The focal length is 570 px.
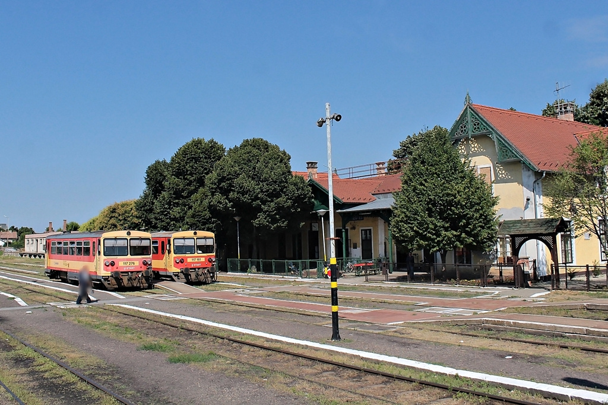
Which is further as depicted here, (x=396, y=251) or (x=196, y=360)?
(x=396, y=251)

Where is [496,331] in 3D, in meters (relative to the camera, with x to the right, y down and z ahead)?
(4.62, 3.10, 13.74)

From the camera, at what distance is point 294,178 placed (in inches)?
1491

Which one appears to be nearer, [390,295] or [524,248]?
[390,295]

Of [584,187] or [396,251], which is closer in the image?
[584,187]

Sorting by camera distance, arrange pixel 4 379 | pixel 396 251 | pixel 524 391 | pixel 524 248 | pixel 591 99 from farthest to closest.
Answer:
pixel 591 99 > pixel 396 251 > pixel 524 248 > pixel 4 379 > pixel 524 391

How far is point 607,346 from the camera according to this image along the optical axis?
36.9ft

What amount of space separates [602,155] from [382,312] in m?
11.6

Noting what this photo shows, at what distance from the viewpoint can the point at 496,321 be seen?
14273 mm

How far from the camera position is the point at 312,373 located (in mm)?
9992

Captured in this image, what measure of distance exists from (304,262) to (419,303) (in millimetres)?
17589

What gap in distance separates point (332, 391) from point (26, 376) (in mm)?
5689

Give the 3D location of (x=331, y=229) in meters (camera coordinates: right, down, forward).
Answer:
(1.23, 1.19, 25.44)

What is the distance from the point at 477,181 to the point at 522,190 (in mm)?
3502

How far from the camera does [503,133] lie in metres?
29.1

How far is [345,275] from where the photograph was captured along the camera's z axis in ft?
113

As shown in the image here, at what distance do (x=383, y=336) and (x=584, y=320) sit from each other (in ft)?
17.0

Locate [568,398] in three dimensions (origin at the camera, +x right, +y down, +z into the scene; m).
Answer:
(3.61, 2.68, 7.81)

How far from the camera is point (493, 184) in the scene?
29672 millimetres

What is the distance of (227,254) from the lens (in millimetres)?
46031

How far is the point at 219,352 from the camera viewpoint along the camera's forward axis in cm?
1214

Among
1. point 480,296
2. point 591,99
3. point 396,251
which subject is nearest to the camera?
point 480,296

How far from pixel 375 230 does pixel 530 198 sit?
36.4 feet
